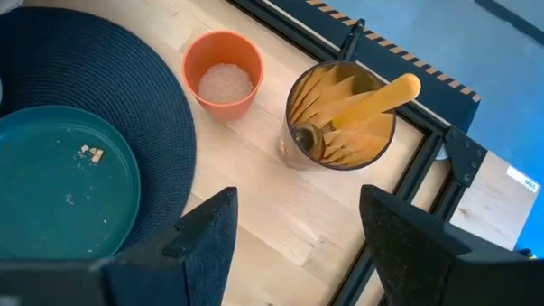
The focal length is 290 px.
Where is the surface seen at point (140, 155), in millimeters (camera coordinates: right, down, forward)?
(-164, 3, 364)

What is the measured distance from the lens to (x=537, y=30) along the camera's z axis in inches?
61.09

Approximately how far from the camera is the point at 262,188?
0.379m

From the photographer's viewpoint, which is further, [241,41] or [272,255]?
[272,255]

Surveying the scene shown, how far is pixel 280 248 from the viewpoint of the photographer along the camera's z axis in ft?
1.212

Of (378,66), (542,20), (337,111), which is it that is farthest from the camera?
(542,20)

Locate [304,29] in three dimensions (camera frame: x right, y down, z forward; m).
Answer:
(0.045, -0.170, 0.403)

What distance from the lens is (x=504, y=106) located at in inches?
57.26

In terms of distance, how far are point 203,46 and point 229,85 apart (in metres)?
0.078

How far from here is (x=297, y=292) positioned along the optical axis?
363 mm

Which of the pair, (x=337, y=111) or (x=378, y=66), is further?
(x=378, y=66)

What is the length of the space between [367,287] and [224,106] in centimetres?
28.2

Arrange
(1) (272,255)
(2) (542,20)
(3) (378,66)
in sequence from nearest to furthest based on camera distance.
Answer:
1. (1) (272,255)
2. (3) (378,66)
3. (2) (542,20)

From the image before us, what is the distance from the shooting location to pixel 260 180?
0.380m

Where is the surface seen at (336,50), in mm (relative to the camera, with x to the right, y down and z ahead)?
(88, -141, 403)

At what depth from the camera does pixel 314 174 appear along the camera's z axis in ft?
1.272

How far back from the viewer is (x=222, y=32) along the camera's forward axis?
29.3 cm

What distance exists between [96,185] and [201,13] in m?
0.265

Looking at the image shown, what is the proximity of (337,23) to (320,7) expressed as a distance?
0.109 meters

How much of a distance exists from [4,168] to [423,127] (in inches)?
20.84

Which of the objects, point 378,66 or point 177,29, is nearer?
point 177,29

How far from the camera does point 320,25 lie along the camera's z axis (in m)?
1.361

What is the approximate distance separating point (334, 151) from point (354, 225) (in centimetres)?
11.5
